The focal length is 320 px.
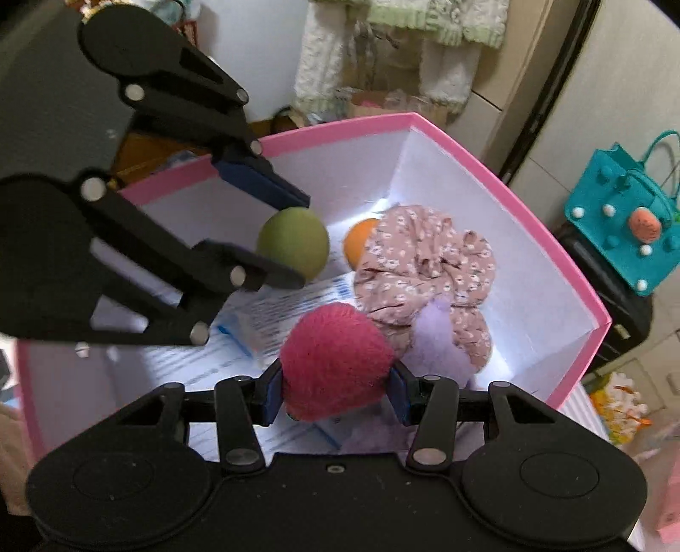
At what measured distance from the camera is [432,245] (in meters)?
0.18

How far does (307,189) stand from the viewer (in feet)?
0.69

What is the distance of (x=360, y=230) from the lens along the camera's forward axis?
23.7 centimetres

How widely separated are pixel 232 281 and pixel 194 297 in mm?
16

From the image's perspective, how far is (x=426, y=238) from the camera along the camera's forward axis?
0.18 metres

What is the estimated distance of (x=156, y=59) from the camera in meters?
0.08

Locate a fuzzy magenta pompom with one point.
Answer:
[336, 361]

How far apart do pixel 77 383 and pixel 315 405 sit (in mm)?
197

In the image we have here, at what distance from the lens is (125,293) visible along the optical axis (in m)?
0.07

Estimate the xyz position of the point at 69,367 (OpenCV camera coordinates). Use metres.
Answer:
(-0.211, 0.058, 0.180)

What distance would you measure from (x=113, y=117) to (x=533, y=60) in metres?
1.04

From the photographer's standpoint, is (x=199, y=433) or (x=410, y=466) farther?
(x=199, y=433)

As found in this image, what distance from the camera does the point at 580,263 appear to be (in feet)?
1.75

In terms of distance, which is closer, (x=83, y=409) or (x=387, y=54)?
(x=83, y=409)

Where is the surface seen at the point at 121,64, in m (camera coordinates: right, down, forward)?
(-0.071, -0.076, 0.065)

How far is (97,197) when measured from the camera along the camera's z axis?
0.07m

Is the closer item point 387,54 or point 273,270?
point 273,270

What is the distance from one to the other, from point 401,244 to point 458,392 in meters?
0.10
